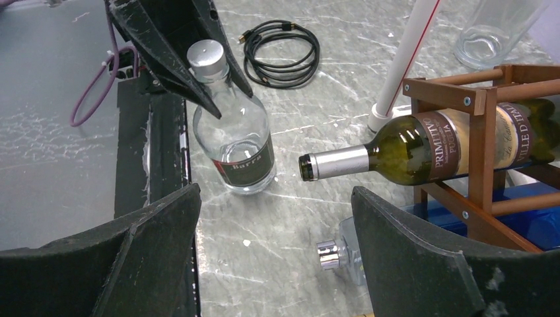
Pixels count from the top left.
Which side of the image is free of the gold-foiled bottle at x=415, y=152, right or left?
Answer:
Left.
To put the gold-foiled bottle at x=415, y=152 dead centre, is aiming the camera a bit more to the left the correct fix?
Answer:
No.
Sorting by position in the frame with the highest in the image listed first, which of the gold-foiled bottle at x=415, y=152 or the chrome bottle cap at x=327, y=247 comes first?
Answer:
The gold-foiled bottle.
